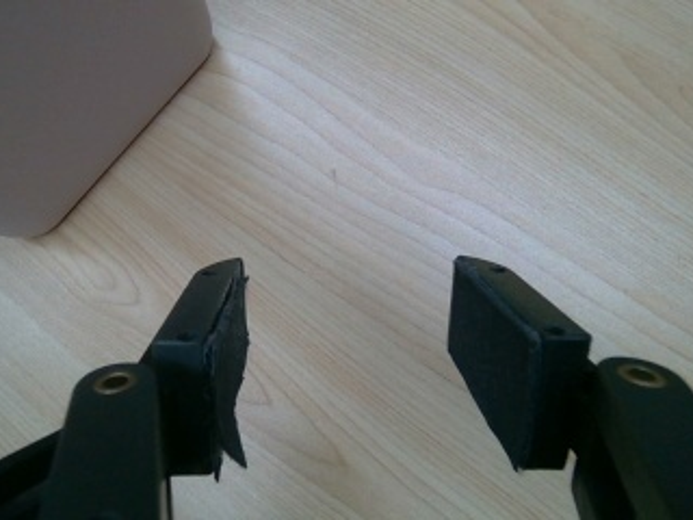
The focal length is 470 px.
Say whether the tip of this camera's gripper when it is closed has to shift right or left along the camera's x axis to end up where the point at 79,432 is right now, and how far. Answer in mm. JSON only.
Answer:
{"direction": "left", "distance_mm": 33}

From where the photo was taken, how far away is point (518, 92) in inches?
9.31

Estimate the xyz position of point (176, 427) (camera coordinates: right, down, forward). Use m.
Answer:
(-0.026, 0.026, 0.070)

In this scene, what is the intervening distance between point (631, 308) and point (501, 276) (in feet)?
0.50

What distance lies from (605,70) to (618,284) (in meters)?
0.11

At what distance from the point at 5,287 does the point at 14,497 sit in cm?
19.4

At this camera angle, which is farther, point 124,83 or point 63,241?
point 63,241

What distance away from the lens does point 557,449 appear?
0.08 m

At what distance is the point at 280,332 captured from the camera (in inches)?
8.19

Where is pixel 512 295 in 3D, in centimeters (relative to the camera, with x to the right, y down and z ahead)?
(2.9, 0.6, 8.5)

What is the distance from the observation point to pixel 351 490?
0.638 feet

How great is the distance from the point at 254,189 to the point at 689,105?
0.21m

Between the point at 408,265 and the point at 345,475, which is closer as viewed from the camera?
the point at 345,475

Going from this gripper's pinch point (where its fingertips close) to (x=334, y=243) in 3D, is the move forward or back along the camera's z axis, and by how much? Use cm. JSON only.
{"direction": "forward", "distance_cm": 10.5}

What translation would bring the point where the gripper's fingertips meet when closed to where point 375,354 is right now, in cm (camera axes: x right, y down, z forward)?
(1.2, 3.5, 9.4)

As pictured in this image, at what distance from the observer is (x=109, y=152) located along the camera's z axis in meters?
0.21

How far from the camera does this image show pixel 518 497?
195 millimetres

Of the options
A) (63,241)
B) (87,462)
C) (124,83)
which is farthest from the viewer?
(63,241)

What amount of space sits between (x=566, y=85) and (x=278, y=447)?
8.55 inches

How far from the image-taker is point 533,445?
0.08m

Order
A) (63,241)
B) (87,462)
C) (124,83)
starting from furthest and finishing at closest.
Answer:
(63,241)
(124,83)
(87,462)

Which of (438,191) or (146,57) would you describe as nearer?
(146,57)

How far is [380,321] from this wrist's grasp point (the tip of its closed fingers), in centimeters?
10.1

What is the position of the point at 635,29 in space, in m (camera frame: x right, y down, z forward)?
(0.144, -0.115, 0.245)

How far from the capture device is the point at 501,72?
9.39 inches

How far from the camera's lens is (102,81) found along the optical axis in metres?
0.18

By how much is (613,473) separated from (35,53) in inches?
7.51
